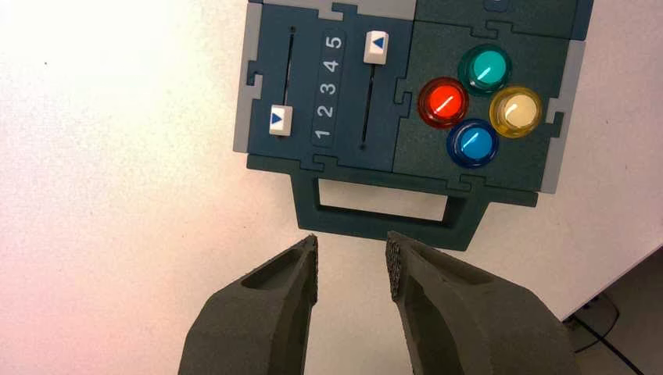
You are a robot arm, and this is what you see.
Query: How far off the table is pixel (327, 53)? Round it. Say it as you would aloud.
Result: nine centimetres
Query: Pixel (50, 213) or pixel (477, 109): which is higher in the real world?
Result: pixel (477, 109)
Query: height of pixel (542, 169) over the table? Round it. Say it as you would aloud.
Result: nine centimetres
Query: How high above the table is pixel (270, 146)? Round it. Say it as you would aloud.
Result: nine centimetres
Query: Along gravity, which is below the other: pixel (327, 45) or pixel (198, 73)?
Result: pixel (198, 73)
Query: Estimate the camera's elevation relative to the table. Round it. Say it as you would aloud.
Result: thirty-two centimetres
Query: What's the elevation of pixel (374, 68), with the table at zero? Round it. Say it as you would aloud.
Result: nine centimetres
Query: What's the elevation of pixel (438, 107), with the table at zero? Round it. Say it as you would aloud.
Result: nine centimetres
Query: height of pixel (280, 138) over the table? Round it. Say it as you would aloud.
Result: nine centimetres
